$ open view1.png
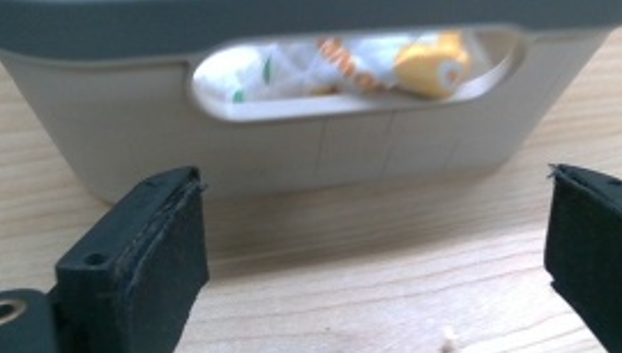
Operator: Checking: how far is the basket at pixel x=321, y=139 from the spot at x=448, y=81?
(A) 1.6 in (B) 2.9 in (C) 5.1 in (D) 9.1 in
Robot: A
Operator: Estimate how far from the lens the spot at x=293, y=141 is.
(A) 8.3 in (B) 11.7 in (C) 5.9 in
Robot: C
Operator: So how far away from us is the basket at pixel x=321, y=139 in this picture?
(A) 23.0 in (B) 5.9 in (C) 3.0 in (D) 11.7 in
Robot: B
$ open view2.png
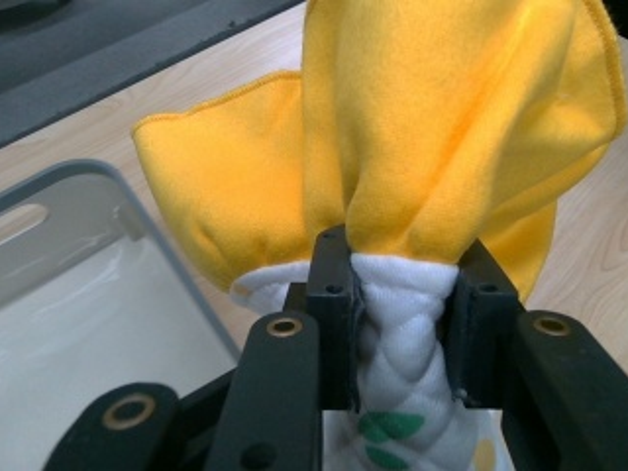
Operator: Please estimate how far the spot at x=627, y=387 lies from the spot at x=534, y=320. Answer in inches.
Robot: 0.7 in
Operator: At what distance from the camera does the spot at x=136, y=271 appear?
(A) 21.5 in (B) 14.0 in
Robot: B
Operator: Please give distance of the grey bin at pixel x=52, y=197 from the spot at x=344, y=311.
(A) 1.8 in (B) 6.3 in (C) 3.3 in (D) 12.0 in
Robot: D
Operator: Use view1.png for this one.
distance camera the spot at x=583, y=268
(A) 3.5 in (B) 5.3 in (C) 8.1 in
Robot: A
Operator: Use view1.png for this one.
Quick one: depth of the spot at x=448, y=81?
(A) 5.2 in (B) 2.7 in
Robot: A
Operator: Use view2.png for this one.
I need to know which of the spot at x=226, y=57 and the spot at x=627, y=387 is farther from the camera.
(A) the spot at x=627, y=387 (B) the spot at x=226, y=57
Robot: B
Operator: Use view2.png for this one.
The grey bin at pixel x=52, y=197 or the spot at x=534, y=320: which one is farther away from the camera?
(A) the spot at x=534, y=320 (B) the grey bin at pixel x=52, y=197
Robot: B
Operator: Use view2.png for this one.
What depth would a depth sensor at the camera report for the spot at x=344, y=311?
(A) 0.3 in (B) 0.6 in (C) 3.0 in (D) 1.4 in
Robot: C
